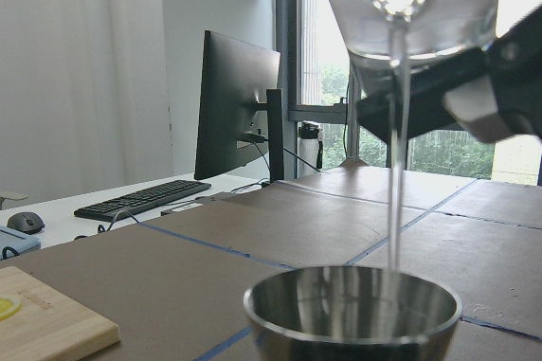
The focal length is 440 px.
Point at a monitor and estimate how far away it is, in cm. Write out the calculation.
Location: (237, 134)
Opposite edges: (239, 165), (240, 40)
Apparent span = sqrt((240 - 239)^2 + (165 - 40)^2) = 125 px
True span: about 31.1 cm
Distance = focal length * true span / apparent span = 440 * 31.1 / 125 = 109.5 cm
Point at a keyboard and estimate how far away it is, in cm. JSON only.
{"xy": [148, 198], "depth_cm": 129.4}
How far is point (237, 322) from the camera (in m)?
0.463
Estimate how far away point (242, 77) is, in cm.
108.6
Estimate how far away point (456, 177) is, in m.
1.224
